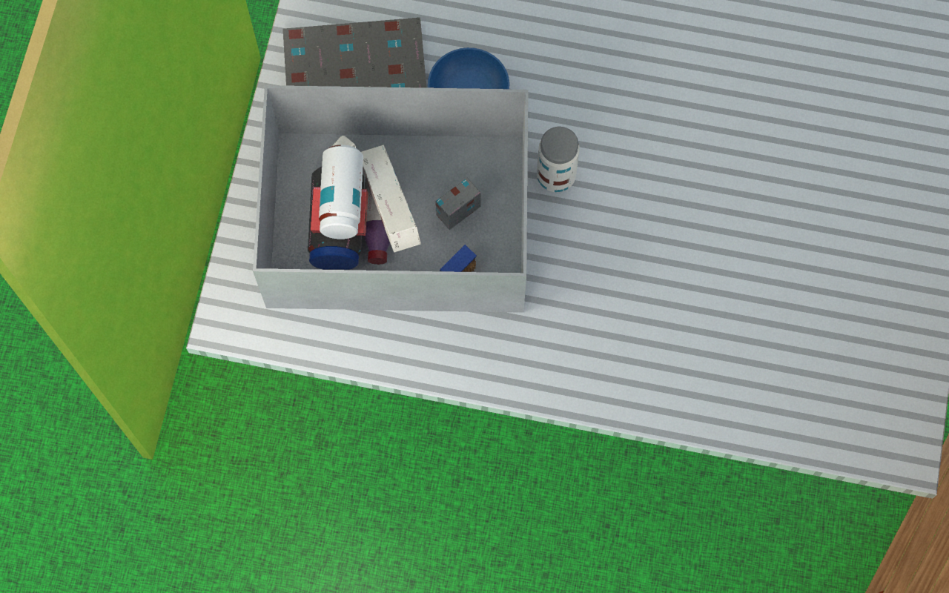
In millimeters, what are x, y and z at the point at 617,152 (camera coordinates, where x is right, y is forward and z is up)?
(230, 2785, 231)

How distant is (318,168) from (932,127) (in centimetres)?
98.7

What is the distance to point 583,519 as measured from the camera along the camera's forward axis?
11.390 ft

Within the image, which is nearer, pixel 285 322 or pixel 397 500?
pixel 285 322

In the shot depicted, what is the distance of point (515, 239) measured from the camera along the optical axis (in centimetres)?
273.4

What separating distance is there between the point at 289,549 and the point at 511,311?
994mm

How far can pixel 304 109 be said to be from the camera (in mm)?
2705

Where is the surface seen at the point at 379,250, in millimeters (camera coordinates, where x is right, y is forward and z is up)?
(-147, 2687, 72)

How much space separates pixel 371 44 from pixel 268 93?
255 mm

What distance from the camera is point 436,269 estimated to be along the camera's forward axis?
8.917 feet

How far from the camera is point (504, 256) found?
2725 millimetres

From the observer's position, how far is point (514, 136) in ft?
9.140

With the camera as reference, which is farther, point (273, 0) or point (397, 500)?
point (273, 0)

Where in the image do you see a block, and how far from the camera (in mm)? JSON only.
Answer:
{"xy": [459, 260], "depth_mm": 2685}

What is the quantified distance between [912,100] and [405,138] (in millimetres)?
823

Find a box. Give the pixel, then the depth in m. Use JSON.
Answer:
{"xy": [458, 203], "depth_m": 2.689}

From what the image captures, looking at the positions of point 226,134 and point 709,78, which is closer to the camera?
point 709,78

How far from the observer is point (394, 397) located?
11.662ft

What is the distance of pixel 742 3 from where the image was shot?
2.871 metres
